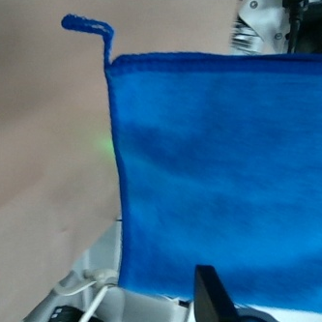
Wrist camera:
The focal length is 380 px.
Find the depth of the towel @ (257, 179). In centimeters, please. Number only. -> 21.2
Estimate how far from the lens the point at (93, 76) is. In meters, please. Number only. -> 0.727
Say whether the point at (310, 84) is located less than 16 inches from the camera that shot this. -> yes
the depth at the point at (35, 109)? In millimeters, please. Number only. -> 604
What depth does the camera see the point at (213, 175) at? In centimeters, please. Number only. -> 21.2
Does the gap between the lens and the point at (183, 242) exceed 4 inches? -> yes
